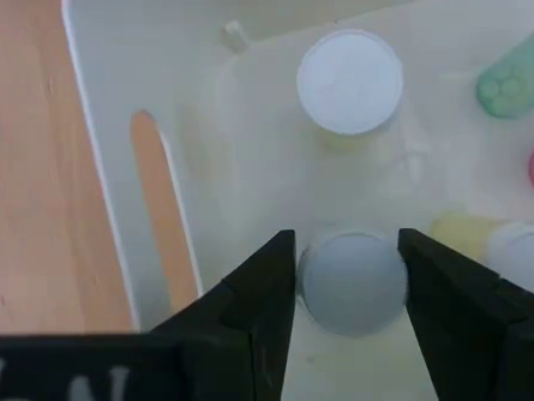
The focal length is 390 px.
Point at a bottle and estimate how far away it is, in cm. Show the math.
Position in the image: (351, 282)
Endpoints: (298, 284), (406, 284)
Span in pixels = 406 − 298 = 108 px
True span ≈ 2.5 cm
Depth = focal length × true span ÷ span in pixels = 390 × 2.5 ÷ 108 = 9.0 cm
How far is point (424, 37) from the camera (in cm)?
15.6
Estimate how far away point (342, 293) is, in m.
0.091
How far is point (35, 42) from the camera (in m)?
0.165
